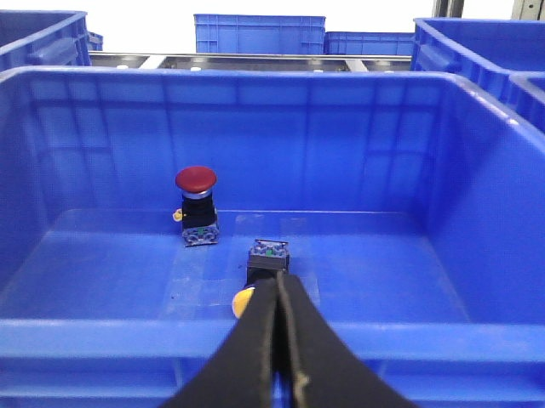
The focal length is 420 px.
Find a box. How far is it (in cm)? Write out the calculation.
Location: (220, 33)
Opposite edges: (195, 33), (323, 35)
Size in pixels = sqrt((323 - 195)^2 + (35 - 33)^2) = 128 px
Actual size: about 30.9 cm
Distance from the camera = focal length * actual size / size in pixels = 420 * 30.9 / 128 = 101.4 cm
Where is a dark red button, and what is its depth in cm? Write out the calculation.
Location: (196, 178)
Opposite edges: (175, 179), (216, 179)
Size in pixels = 216 - 175 = 41 px
Actual size: about 3.5 cm
Distance from the camera = focal length * actual size / size in pixels = 420 * 3.5 / 41 = 35.9 cm
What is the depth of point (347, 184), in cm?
42.8
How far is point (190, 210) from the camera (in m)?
0.373
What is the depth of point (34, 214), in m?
0.387
